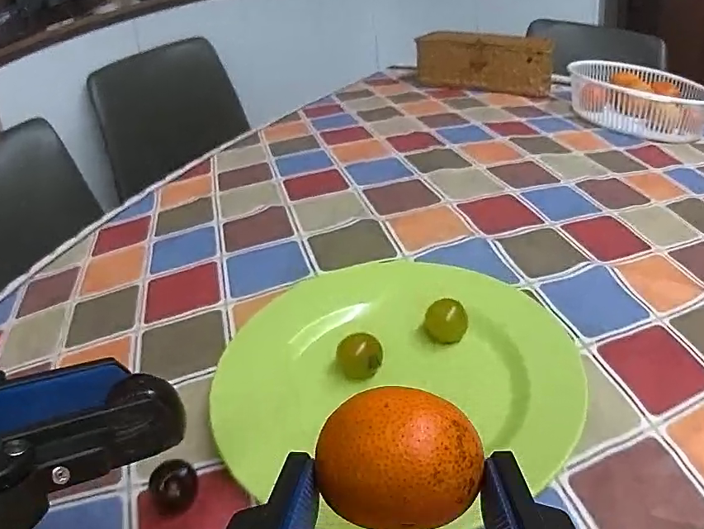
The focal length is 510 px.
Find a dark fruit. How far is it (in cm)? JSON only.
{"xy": [174, 483], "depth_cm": 23.6}
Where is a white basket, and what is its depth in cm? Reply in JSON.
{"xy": [628, 110], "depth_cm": 69.3}
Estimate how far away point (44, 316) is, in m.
0.389
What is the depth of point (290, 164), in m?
0.605
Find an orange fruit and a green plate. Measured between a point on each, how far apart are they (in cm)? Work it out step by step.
Orange fruit: pixel (399, 457), depth ~ 10.5 cm
Green plate: pixel (513, 375), depth ~ 30.3 cm
Offset in the image plane ~ 6.9 cm
Depth offset = 30.3 - 10.5 = 19.8 cm
Distance = sqrt(offset in the image plane**2 + depth offset**2) = sqrt(6.9**2 + 19.8**2) = 21.0 cm
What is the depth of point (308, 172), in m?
0.582
